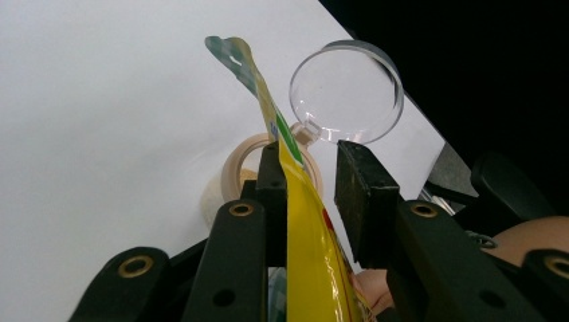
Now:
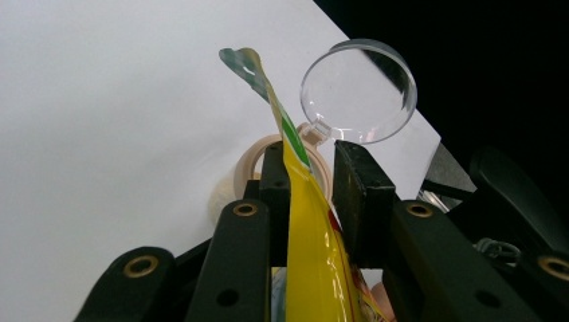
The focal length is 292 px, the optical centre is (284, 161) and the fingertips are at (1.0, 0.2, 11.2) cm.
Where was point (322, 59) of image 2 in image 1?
[311, 58]
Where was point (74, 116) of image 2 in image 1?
[73, 110]
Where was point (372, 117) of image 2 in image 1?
[362, 118]
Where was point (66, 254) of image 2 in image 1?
[62, 249]
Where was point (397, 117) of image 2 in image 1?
[387, 119]
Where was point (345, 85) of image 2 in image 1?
[335, 85]
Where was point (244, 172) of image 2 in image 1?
[231, 170]
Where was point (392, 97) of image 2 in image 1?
[383, 98]
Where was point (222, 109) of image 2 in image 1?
[218, 107]
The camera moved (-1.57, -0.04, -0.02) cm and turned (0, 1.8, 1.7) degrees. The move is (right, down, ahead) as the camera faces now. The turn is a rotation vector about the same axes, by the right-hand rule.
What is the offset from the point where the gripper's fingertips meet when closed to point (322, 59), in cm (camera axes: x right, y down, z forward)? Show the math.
Same point in image 1: (311, 58)
Lens distortion: small
Corrected for the turn = (311, 58) rotated by (0, -1.8, -1.7) degrees = (299, 58)
Shift in x = 299 − 322 = -23 px
Pixels from centre = 299 − 284 = 15 px
Depth = (focal length × move right − pixels from centre × move ahead) ÷ shift = (292 × (-1.57) − 15 × (-0.02)) ÷ (-23) = (-458.44 − (-0.3)) ÷ (-23) = -458.14 ÷ (-23) = 19.9 cm
Right of the camera = (x − centre x) × depth ÷ focal length = (322 − 284) × 19.9 ÷ 292 = 2.6 cm
Down from the camera = (y − centre y) × depth ÷ focal length = (59 − 161) × 19.9 ÷ 292 = -7.0 cm
Offset = (right, down, depth) − fingertips = (2.6, -7.0, 19.9) − (1.0, 0.2, 11.2) = (1.6, -7.2, 8.7) cm
Between the fingers? no
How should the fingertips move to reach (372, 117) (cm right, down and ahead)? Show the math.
Same point in image 1: (362, 118)
Lens distortion: small
Corrected for the turn = (362, 118) rotated by (0, -1.8, -1.7) degrees = (351, 116)
Shift in x = 351 − 372 = -21 px
Pixels from centre = 351 − 284 = 67 px
Depth = (focal length × move right − pixels from centre × move ahead) ÷ shift = (292 × (-1.57) − 67 × (-0.02)) ÷ (-21) = (-458.44 − (-1.34)) ÷ (-21) = -457.1 ÷ (-21) = 21.8 cm
Right of the camera = (x − centre x) × depth ÷ focal length = (372 − 284) × 21.8 ÷ 292 = 6.6 cm
Down from the camera = (y − centre y) × depth ÷ focal length = (117 − 161) × 21.8 ÷ 292 = -3.3 cm
Offset = (right, down, depth) − fingertips = (6.6, -3.3, 21.8) − (1.0, 0.2, 11.2) = (5.6, -3.5, 10.6) cm
Between the fingers? no
